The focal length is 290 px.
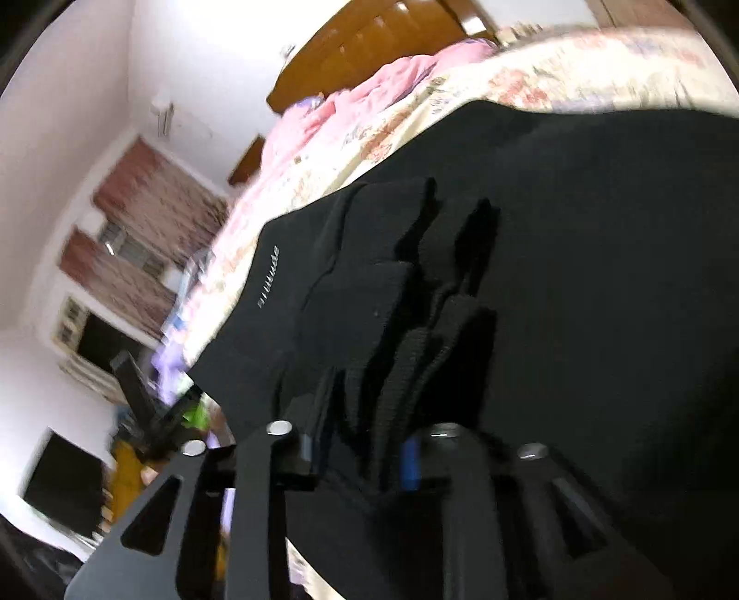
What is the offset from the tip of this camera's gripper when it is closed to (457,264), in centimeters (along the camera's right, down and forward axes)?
(3.6, -5.5, -1.0)

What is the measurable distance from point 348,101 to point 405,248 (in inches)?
59.28

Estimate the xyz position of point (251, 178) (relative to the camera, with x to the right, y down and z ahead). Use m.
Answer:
(-1.610, -1.708, 3.284)

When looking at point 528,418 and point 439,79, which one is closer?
point 528,418

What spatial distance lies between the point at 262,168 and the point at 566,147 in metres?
2.09

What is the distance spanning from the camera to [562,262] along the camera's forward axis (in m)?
0.09

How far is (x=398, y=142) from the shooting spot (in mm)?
297

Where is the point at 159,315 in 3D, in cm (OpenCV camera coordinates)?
(-327.8, 13.1, 348.9)

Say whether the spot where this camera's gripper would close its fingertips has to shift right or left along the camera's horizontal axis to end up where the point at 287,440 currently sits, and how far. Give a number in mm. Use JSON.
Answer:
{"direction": "left", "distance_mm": 25}

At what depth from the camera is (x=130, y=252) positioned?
3.10m

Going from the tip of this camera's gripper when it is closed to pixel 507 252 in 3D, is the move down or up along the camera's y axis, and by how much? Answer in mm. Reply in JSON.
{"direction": "up", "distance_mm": 61}

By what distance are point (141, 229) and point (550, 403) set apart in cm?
489.8

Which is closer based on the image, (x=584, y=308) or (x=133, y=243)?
(x=584, y=308)

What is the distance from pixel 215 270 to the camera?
96.7cm

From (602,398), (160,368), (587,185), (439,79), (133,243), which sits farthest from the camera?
(133,243)

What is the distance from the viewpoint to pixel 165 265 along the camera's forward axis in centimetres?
351.3

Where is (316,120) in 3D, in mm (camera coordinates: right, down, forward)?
(-300, -1001, 1280)

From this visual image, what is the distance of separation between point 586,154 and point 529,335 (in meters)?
0.10

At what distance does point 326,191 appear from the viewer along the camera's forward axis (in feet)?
1.24

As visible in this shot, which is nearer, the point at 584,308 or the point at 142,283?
the point at 584,308

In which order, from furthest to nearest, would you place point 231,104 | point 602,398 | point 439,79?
1. point 231,104
2. point 439,79
3. point 602,398

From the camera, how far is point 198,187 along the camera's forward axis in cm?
373.6

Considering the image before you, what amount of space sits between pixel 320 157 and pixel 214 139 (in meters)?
3.37

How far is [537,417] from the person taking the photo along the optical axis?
83 millimetres

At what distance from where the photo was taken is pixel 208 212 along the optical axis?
3.90m

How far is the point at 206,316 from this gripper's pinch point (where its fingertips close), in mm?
555

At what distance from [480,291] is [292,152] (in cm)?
143.7
